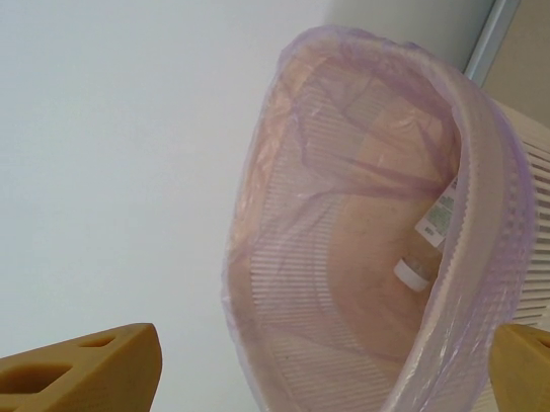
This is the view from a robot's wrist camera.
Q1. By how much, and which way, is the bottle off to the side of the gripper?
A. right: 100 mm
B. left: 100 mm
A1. A.

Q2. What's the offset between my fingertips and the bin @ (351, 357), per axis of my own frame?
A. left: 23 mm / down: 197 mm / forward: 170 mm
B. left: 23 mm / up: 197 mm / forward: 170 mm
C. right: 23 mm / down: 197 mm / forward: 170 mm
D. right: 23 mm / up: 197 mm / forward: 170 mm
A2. C.

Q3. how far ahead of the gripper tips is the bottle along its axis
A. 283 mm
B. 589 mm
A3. A.

